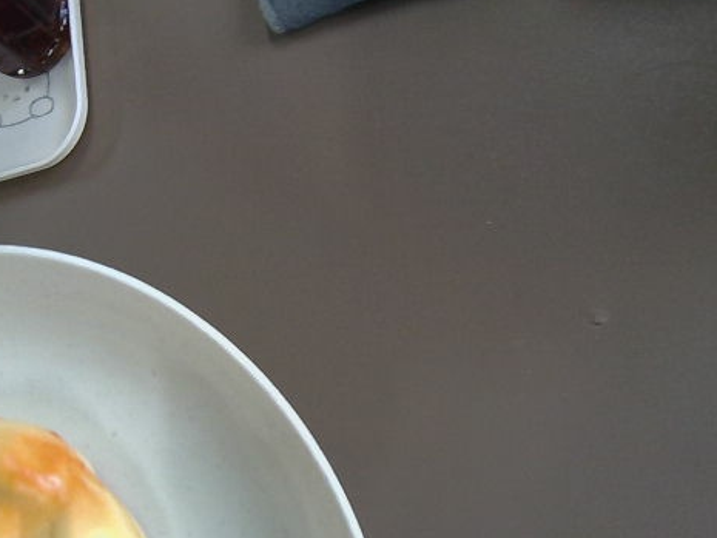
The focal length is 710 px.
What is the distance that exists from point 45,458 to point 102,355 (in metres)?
0.029

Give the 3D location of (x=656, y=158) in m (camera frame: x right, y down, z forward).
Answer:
(0.122, -0.046, 0.302)

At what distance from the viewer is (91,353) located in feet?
0.594

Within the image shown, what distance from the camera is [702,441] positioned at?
282 millimetres

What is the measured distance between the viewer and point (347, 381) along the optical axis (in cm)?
33.4

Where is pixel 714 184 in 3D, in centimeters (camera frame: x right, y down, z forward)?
(14.2, -3.4, 29.4)

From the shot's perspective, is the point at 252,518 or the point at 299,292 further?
the point at 299,292

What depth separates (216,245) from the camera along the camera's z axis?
36.7cm

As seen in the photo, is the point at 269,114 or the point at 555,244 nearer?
the point at 555,244

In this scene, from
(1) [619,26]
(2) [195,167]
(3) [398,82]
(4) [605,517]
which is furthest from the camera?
(2) [195,167]

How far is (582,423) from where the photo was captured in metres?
0.298

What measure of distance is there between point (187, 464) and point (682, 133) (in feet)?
0.780

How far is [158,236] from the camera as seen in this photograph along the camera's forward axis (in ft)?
1.245

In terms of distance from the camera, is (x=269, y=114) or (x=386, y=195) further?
(x=269, y=114)

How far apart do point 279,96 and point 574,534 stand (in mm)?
246

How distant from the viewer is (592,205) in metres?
0.308

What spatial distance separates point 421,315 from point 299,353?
0.063 meters

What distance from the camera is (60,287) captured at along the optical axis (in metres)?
0.175

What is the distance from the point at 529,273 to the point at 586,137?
6.2 centimetres

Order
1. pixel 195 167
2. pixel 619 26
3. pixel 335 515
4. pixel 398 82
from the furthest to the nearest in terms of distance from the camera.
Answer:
1. pixel 195 167
2. pixel 398 82
3. pixel 619 26
4. pixel 335 515

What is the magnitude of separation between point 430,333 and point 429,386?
0.024m

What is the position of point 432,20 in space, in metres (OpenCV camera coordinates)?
(0.035, -0.116, 0.343)

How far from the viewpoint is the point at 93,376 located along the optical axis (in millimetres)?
183
